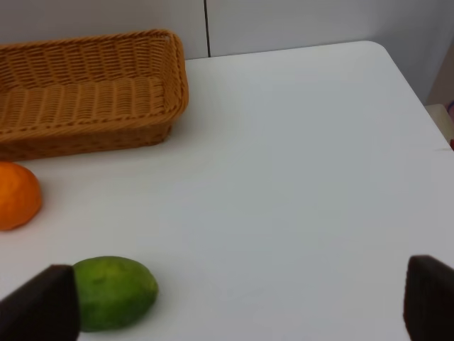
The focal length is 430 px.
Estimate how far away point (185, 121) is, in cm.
55.7
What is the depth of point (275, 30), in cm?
62.9
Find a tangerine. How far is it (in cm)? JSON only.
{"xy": [15, 196], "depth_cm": 43.9}
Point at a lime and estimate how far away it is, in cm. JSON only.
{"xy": [116, 291], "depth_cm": 34.7}
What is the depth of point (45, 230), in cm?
45.3
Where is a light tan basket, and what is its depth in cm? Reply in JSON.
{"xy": [86, 92], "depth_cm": 60.2}
